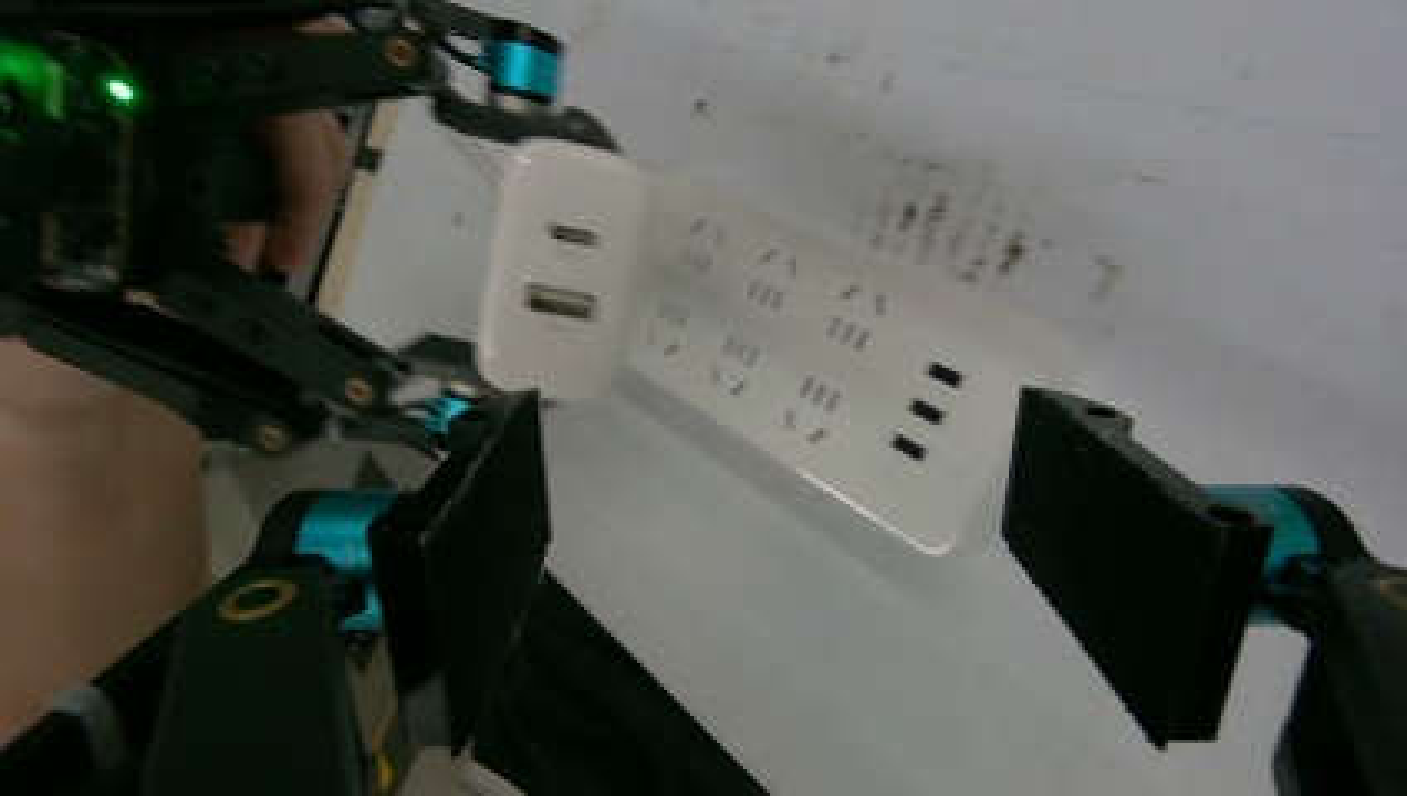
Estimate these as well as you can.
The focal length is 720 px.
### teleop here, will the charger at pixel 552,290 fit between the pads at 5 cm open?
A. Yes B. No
A. Yes

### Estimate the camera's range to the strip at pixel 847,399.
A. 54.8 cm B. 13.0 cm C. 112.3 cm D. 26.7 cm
D. 26.7 cm

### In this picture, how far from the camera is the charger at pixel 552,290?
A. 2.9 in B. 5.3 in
B. 5.3 in

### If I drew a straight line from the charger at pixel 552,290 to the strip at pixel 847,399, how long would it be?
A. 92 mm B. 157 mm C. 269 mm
B. 157 mm

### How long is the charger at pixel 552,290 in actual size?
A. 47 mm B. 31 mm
A. 47 mm

